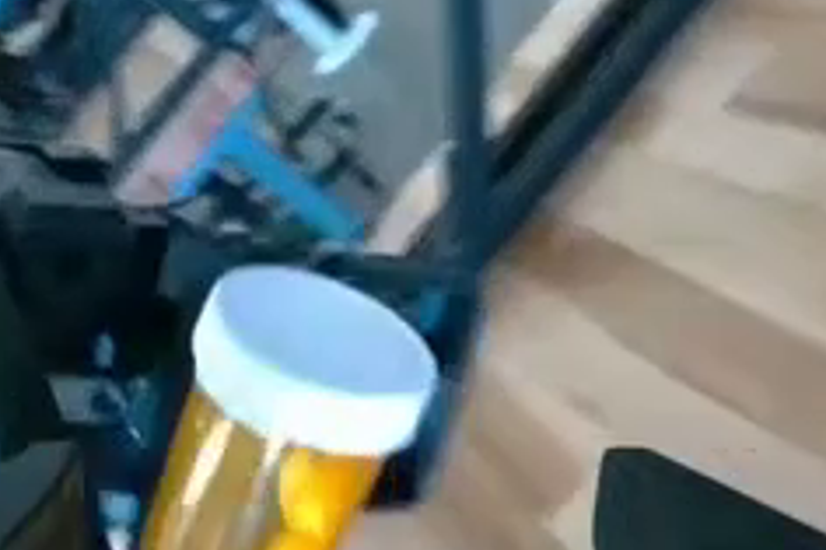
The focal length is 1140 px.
The physical width of the white cap near (316,369) comes out to 1.1 inches.
